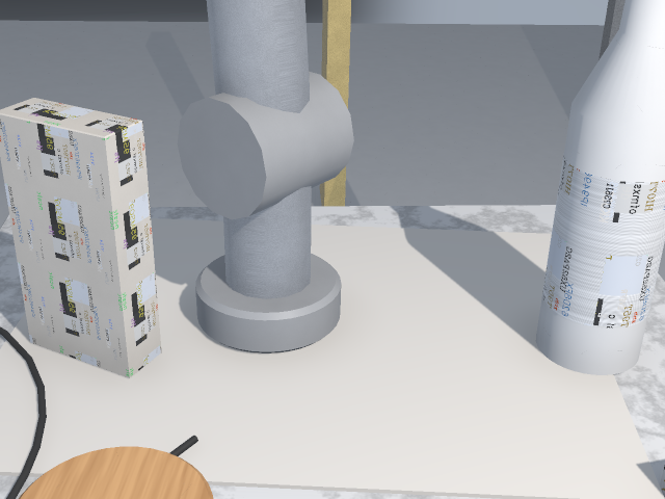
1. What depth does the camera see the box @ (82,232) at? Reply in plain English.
Looks like 22.6 inches.
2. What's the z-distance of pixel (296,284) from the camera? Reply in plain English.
It's roughly 25.6 inches from the lens.
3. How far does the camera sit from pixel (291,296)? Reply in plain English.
Roughly 25.6 inches.
